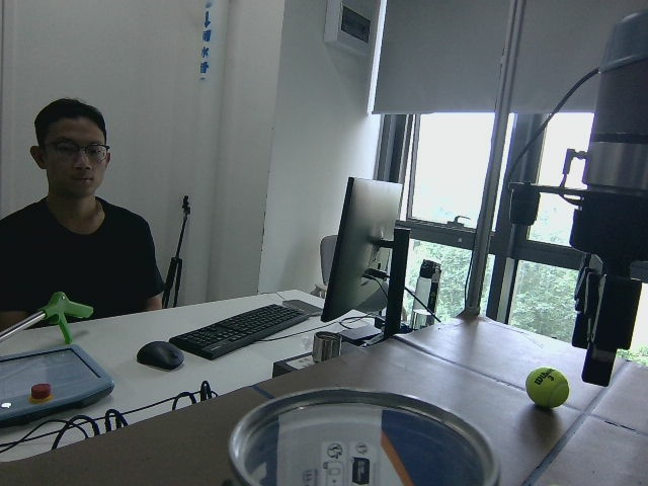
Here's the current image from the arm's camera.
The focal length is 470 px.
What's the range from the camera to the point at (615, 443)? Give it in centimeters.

roughly 69.8 centimeters

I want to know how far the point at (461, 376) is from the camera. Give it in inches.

roughly 35.0 inches

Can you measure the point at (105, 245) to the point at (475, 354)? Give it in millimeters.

roughly 1055 millimeters

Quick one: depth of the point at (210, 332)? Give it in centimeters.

roughly 120.4 centimeters

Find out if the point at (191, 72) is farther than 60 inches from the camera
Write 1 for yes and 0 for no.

1

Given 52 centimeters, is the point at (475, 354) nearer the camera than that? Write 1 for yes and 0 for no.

0

